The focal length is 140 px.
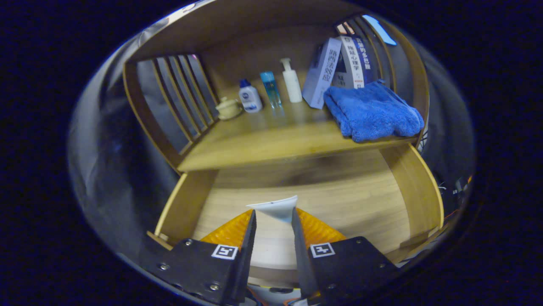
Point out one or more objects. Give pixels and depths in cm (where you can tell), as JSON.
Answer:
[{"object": "white tube", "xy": [275, 207]}, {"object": "clear blue bottle", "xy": [270, 89]}, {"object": "small cream jar", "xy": [228, 108], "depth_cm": 41.2}, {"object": "white pump bottle", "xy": [292, 81], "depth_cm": 36.8}, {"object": "countertop", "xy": [271, 144], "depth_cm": 25.6}, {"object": "folded blue towel", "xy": [373, 111], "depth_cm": 16.1}]

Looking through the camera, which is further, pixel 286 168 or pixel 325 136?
pixel 286 168

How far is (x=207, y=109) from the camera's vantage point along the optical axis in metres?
0.414

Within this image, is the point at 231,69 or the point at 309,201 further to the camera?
the point at 231,69

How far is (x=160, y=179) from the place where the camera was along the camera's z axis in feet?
1.701

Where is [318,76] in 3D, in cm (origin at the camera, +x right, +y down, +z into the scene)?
(10.8, -23.0, 27.2)

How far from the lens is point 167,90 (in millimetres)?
231

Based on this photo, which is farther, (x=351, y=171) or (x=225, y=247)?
(x=351, y=171)

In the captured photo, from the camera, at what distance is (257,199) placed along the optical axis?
11.69 inches

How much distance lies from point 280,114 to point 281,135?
5.29 inches

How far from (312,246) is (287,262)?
0.175 meters

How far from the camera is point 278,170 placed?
35.5cm

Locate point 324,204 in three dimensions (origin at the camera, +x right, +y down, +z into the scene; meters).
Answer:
(0.098, 0.104, 0.248)

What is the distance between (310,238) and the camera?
0.082 meters

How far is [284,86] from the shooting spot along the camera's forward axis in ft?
1.421

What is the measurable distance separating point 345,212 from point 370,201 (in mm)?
62

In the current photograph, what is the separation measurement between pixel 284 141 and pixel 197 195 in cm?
25.7

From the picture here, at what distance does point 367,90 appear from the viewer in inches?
8.80
